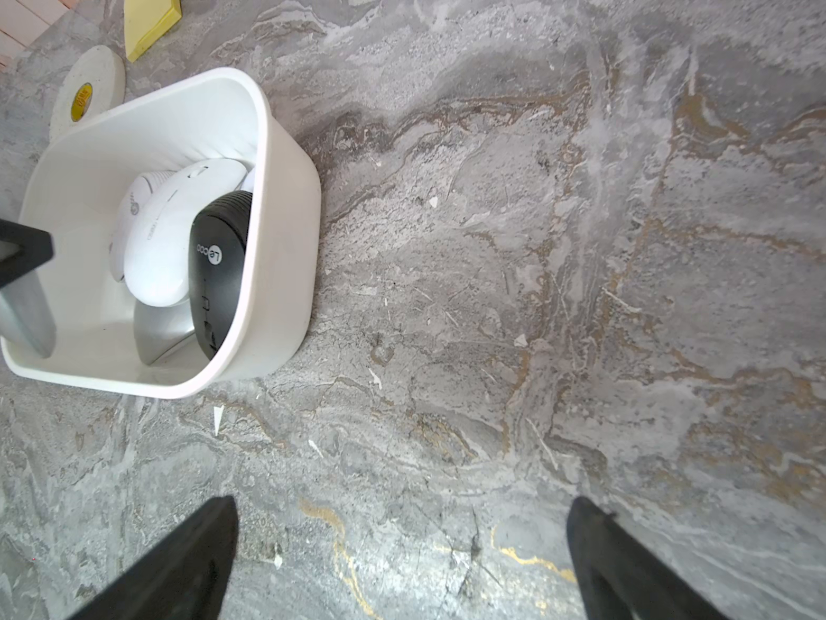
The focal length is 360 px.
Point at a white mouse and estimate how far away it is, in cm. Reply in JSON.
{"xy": [155, 267], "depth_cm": 21.4}
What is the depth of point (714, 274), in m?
0.146
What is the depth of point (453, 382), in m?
0.184
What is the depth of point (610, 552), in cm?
7.7
